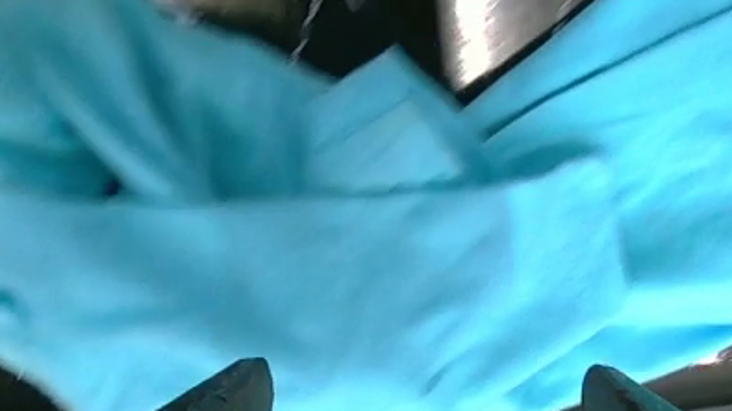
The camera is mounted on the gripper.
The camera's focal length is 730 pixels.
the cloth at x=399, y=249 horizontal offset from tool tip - 0.008 m left
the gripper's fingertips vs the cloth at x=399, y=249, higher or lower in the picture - lower
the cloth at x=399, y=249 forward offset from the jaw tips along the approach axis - 0.043 m
